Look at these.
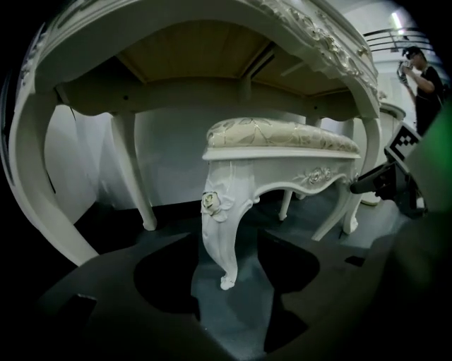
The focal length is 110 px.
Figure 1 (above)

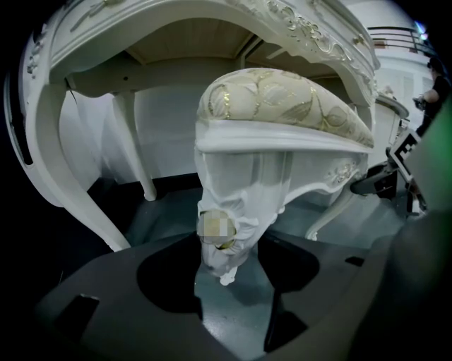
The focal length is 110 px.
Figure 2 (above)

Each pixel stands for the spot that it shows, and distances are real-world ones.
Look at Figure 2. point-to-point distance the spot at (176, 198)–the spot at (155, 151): 26.3 cm
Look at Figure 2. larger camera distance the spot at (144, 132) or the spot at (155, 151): The spot at (155, 151)
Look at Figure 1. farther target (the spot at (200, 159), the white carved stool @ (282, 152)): The spot at (200, 159)
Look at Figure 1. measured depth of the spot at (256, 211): 57.3 cm
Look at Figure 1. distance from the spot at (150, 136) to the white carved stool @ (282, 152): 47.0 cm
